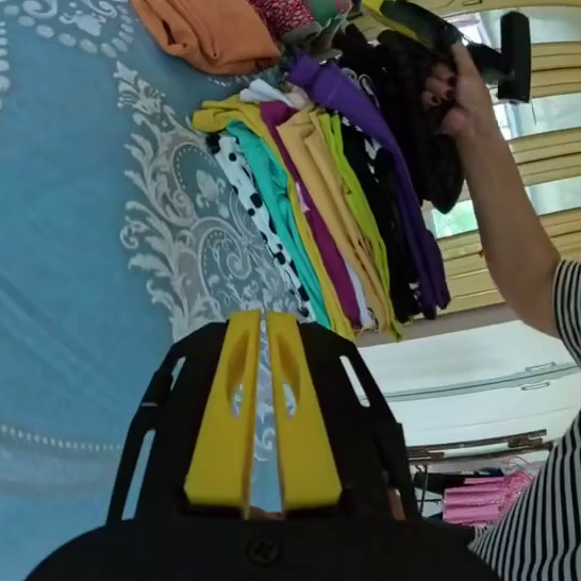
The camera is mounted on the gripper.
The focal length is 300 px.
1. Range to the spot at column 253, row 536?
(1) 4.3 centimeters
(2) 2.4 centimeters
(1) 4.3 centimeters
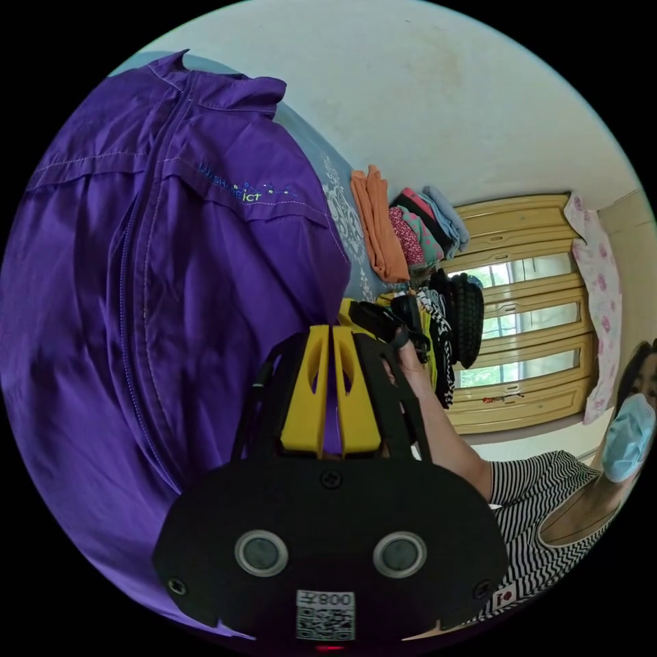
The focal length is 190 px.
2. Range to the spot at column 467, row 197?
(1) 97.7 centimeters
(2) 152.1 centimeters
(1) 97.7 centimeters
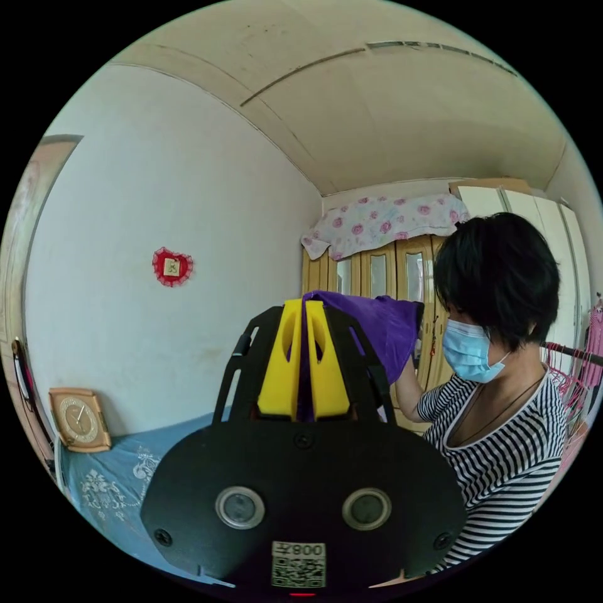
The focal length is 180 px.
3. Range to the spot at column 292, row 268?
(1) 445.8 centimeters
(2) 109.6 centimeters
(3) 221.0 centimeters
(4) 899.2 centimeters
(3) 221.0 centimeters
